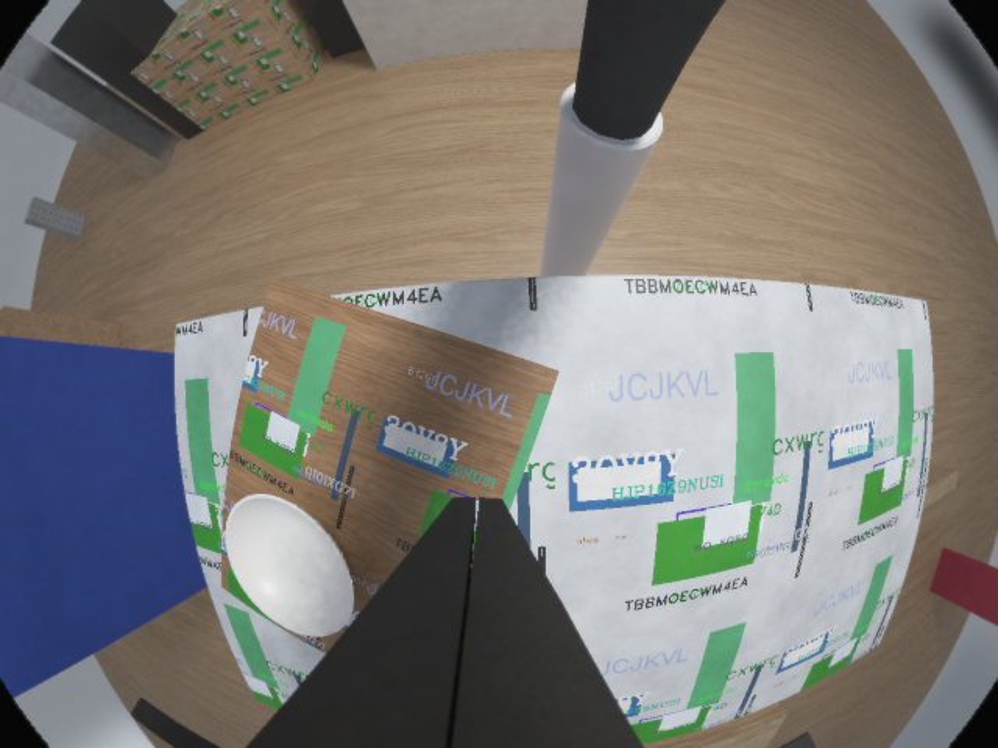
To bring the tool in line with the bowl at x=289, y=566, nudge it left.
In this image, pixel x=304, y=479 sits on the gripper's left.
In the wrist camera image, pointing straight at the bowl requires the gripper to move down.
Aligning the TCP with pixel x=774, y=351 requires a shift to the right.
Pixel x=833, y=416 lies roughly 33.9 centimetres from the fingertips.
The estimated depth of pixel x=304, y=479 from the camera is 26.7 centimetres.
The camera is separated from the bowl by 26.3 centimetres.
